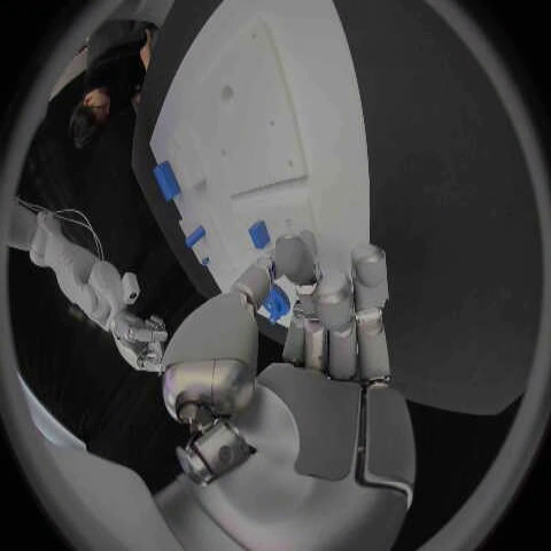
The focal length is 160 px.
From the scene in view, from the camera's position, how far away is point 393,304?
0.468 ft

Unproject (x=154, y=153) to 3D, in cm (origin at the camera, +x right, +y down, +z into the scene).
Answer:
(-27.0, -21.3, 23.6)

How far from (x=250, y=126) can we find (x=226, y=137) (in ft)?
0.12

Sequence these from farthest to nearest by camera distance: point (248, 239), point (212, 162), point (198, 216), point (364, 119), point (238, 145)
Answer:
point (198, 216), point (248, 239), point (212, 162), point (238, 145), point (364, 119)

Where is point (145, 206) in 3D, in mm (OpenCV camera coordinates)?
(-640, -265, 560)

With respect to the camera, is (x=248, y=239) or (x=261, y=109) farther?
(x=248, y=239)

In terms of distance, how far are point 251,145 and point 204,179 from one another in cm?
11.3

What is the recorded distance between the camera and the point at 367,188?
100mm

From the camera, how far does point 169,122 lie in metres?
0.16

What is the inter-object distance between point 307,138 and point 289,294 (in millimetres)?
171

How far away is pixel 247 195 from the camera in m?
0.17

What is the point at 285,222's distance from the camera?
0.511 feet

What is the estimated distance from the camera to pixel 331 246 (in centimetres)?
14.7

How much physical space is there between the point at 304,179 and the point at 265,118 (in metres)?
0.05

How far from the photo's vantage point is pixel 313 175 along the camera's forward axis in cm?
11.7

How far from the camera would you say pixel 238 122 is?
0.11 metres

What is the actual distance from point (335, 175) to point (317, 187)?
19 mm

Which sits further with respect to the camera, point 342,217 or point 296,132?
point 342,217

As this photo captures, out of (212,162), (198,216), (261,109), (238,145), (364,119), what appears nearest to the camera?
(364,119)

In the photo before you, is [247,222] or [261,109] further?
[247,222]

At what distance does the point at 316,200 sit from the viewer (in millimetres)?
129

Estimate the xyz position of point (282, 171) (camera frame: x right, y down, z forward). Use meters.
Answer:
(0.005, -0.070, 0.122)

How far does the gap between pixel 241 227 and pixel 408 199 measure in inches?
7.48
